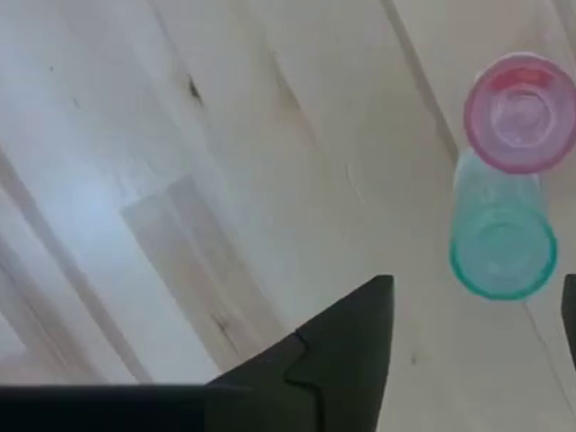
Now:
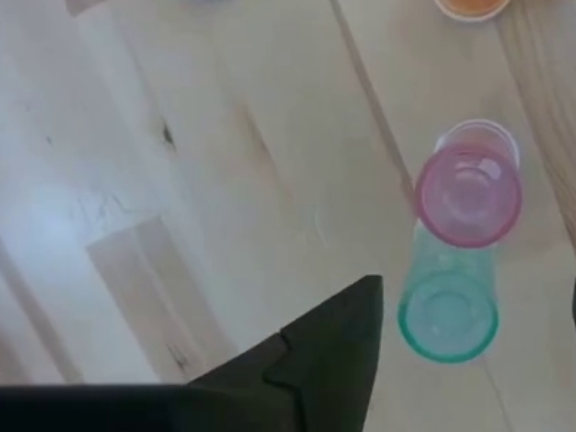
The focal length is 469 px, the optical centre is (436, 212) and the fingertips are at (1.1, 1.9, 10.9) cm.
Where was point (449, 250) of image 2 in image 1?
[501, 181]
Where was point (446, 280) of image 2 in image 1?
[498, 213]
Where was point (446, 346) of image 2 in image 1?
[502, 282]
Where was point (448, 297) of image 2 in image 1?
[503, 229]
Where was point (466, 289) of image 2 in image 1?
[520, 219]
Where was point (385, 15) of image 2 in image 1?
out of view
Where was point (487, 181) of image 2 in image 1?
[544, 100]
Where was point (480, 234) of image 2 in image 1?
[537, 157]
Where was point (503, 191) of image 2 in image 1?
[559, 109]
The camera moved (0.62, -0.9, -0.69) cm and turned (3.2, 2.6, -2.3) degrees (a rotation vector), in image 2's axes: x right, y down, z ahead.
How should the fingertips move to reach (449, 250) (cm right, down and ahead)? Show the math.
Same point in image 1: (501, 181)
Lens distortion: small
Without the rotation = (501, 181) rotated by (-3.2, -2.6, 2.3) degrees = (480, 210)
Parallax in y = 210 - 250 = -40 px
Pixels from centre = 210 - 212 = -2 px
Depth = (focal length * move down - pixels from centre * move ahead) / parallax = (469 * (-0.9) - (-2) * (-0.69)) / (-40) = (-422.1 - 1.38) / (-40) = -423.48 / (-40) = 10.6 cm
Right of the camera = (x - centre x) * depth / focal length = (449 - 436) * 10.6 / 469 = 0.3 cm
Down from the camera = (y - centre y) * depth / focal length = (250 - 212) * 10.6 / 469 = 0.9 cm
From the fingertips = (right, down, depth) - fingertips = (0.3, 0.9, 10.6) - (1.1, 1.9, 10.9) = (-0.8, -1.0, -0.3) cm
Would the fingertips close on that exact spot? maybe
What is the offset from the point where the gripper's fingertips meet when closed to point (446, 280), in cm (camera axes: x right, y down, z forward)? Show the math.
Same point in image 1: (498, 213)
Lens distortion: small
Without the rotation = (498, 213) rotated by (-3.2, -2.6, 2.3) degrees = (476, 241)
Parallax in y = 241 - 280 = -39 px
Pixels from centre = 241 - 212 = 29 px
Depth = (focal length * move down - pixels from centre * move ahead) / parallax = (469 * (-0.9) - 29 * (-0.69)) / (-39) = (-422.1 - (-20.01)) / (-39) = -402.09 / (-39) = 10.3 cm
Right of the camera = (x - centre x) * depth / focal length = (446 - 436) * 10.3 / 469 = 0.2 cm
Down from the camera = (y - centre y) * depth / focal length = (280 - 212) * 10.3 / 469 = 1.5 cm
From the fingertips = (right, down, depth) - fingertips = (0.2, 1.5, 10.3) - (1.1, 1.9, 10.9) = (-0.9, -0.4, -0.6) cm
Would the fingertips close on that exact spot? yes
